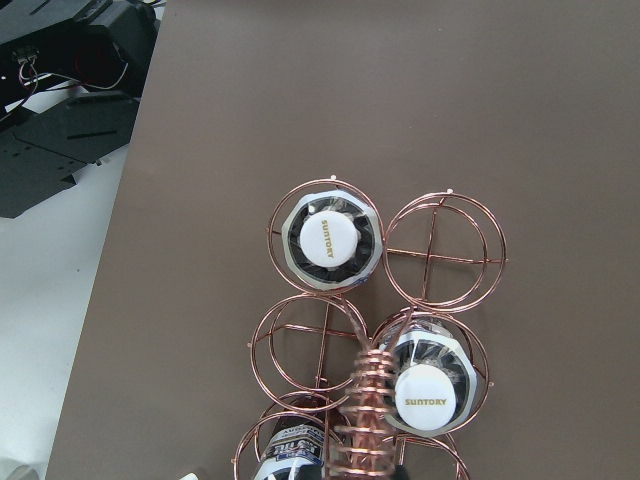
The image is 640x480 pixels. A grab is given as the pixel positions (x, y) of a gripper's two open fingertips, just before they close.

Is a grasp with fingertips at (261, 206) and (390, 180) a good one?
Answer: No

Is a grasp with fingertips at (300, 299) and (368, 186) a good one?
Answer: Yes

